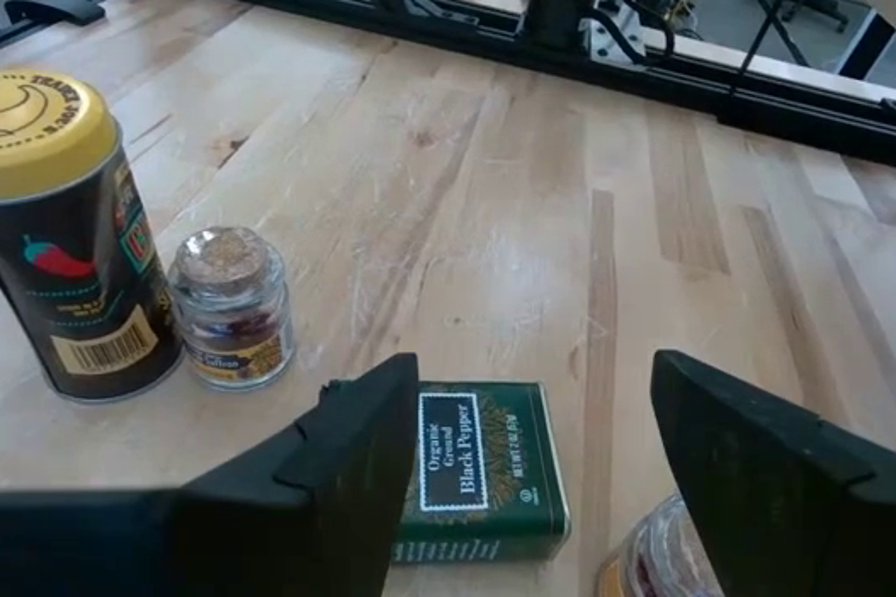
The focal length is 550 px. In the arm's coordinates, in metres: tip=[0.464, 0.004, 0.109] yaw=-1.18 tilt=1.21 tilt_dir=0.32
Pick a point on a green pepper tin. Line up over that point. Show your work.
Green pepper tin: at (478, 470)
Going straight down, the gripper lands at: (455, 592)
Error right in the image ≈ 0.002 m
Error up in the image ≈ 0.025 m
Image right, in the arm's axes = (cos(yaw), sin(yaw)) = (cos(-1.18), sin(-1.18)) = (0.381, -0.925)
Image up, in the arm's axes = (-sin(yaw), cos(yaw)) = (0.925, 0.381)
Move = error right * image right + error up * image up = 0.002 * (0.381, -0.925) + 0.025 * (0.925, 0.381) = (0.024, 0.008) m
Target = tip + move = (0.464, 0.004) + (0.024, 0.008) = (0.488, 0.012) m
Length of the move = sqrt(0.024^2 + 0.008^2) = 0.025 m
Already lined up (within 0.02 m)? 0.025 >= 0.02, so no
